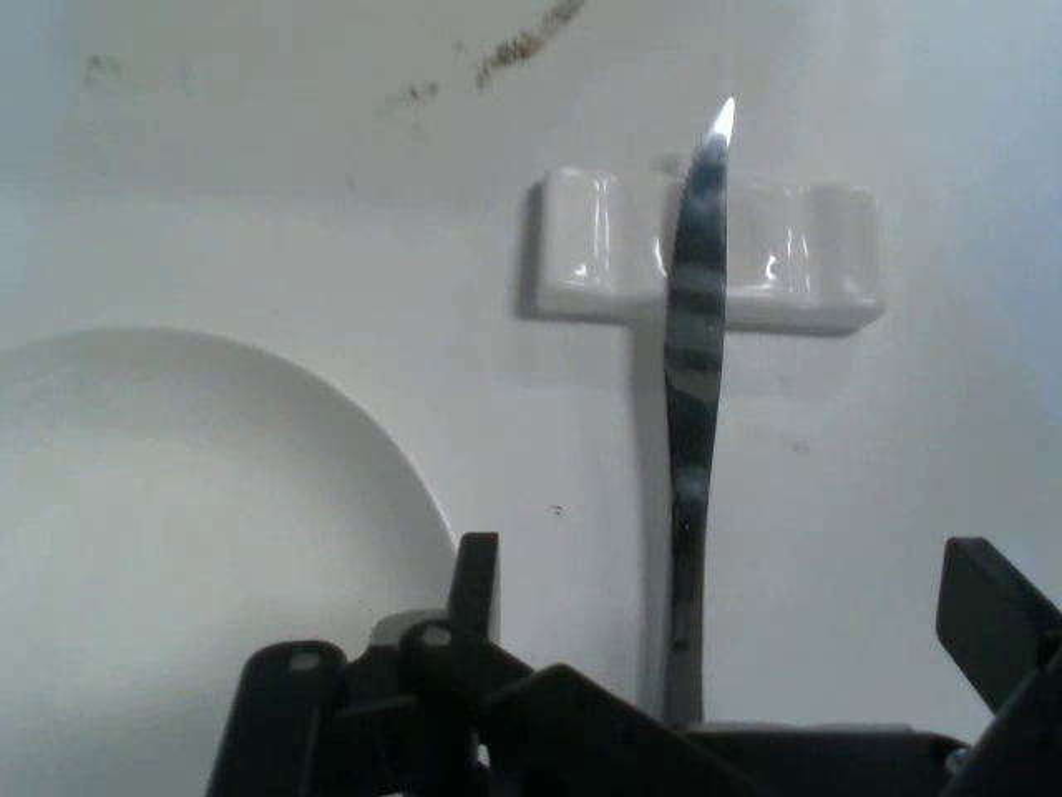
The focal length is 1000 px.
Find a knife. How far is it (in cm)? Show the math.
Position in the image: (696, 415)
Endpoints: (668, 408), (718, 411)
Span in pixels = √((718 − 668)² + (411 − 408)²) = 50 px
True span ≈ 1.5 cm
Depth = focal length × true span ÷ span in pixels = 1000 × 1.5 ÷ 50 = 30.0 cm
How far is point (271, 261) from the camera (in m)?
0.306
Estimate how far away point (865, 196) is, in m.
0.310
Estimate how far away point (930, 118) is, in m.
0.332
